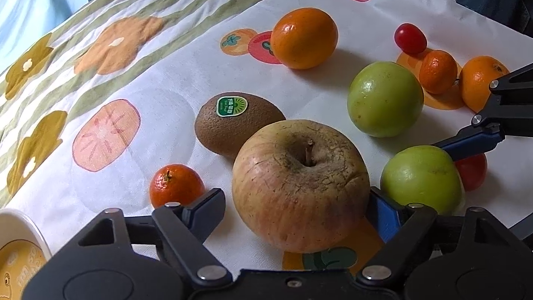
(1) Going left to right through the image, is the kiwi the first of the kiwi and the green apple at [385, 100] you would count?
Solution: yes
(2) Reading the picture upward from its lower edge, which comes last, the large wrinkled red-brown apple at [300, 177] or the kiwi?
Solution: the kiwi
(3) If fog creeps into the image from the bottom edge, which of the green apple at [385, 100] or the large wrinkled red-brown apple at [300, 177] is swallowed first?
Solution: the large wrinkled red-brown apple
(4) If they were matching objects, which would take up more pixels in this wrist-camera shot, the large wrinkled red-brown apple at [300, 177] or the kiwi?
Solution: the large wrinkled red-brown apple
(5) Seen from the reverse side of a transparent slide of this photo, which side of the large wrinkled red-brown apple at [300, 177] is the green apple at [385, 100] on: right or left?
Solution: left
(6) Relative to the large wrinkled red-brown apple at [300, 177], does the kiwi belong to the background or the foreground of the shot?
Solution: the background
